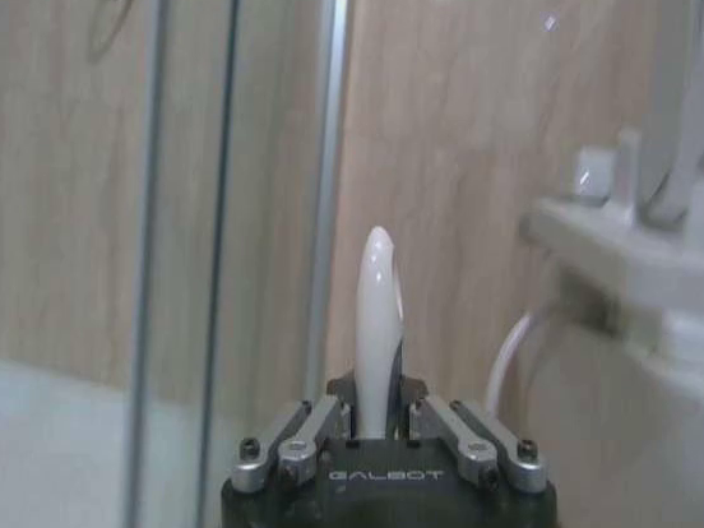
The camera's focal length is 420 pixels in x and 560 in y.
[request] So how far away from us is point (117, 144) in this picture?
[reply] Roughly 856 mm
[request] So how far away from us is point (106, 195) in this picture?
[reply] Roughly 865 mm
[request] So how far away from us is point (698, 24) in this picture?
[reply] Roughly 355 mm
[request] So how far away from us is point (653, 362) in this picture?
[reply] Roughly 355 mm
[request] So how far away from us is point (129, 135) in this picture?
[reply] Roughly 854 mm
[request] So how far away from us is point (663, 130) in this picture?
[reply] Roughly 393 mm
